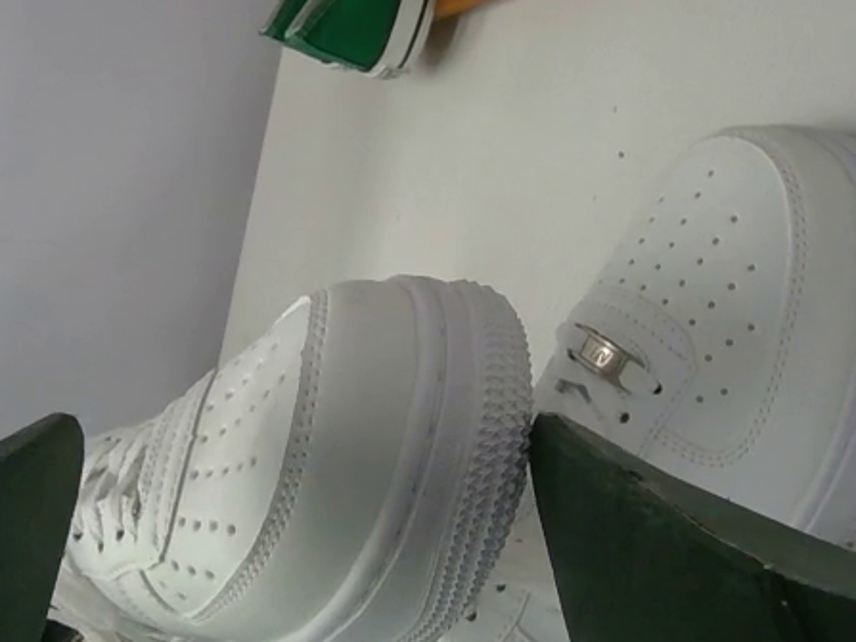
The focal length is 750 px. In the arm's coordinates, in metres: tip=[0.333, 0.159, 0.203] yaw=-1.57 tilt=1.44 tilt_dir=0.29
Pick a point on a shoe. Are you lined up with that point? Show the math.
Shoe: pixel (313, 510)
Going straight down, the gripper lands at: (304, 428)
Offset right in the image ~ 0.002 m
Offset up in the image ~ -0.016 m
Image right, in the arm's axes = (cos(yaw), sin(yaw)) = (cos(-1.57), sin(-1.57)) = (0.001, -1.000)
Image up, in the arm's axes = (-sin(yaw), cos(yaw)) = (1.000, 0.001)
Move = offset right * image right + offset up * image up = 0.002 * (0.001, -1.000) + (-0.016) * (1.000, 0.001) = (-0.016, -0.002) m
Target = tip + move = (0.333, 0.159) + (-0.016, -0.002) = (0.317, 0.157) m
Length of the move = sqrt((-0.016)**2 + (-0.002)**2) = 0.016 m
Lined up (within 0.02 m)? 0.016 < 0.02, so yes
